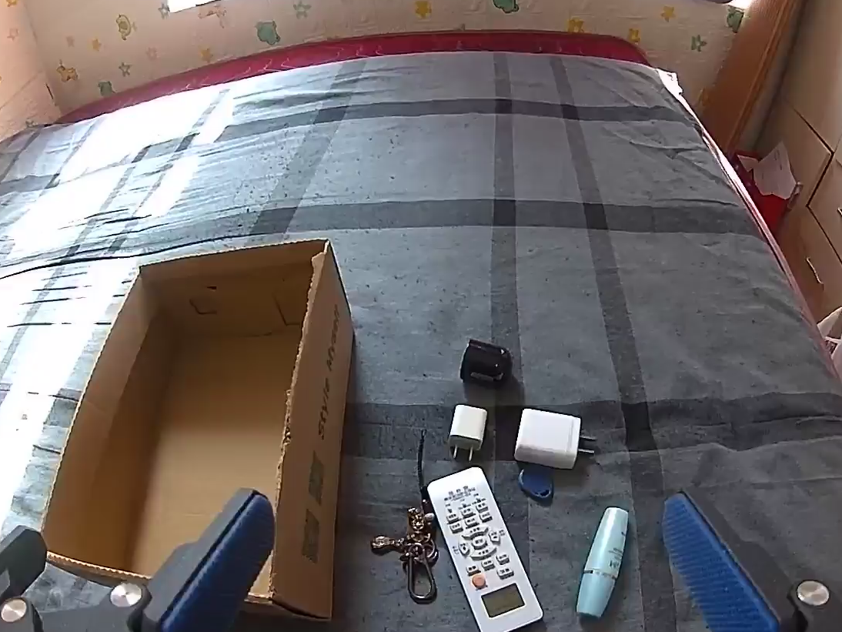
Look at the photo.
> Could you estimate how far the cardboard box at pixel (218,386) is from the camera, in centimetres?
43.4 centimetres.
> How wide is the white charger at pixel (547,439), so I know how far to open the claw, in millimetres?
46 millimetres.
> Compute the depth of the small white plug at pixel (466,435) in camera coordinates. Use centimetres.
38.5 centimetres.
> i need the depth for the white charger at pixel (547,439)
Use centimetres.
37.9 centimetres.
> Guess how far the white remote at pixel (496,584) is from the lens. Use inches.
12.6 inches.
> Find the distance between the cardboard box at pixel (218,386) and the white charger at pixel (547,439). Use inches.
12.8 inches.
